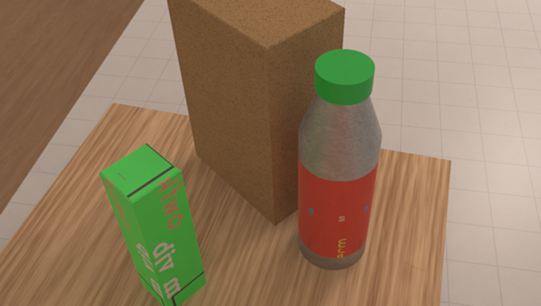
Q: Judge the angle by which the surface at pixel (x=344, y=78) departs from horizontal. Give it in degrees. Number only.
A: 0
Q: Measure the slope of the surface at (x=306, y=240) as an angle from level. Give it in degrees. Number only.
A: 90
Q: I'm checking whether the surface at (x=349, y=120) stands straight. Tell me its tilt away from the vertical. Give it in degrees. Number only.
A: 19
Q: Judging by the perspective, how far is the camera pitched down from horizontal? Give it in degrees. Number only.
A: 45
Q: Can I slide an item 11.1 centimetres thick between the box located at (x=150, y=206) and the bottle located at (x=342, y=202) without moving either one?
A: no
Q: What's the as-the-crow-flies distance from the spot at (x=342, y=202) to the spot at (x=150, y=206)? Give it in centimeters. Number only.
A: 10.8
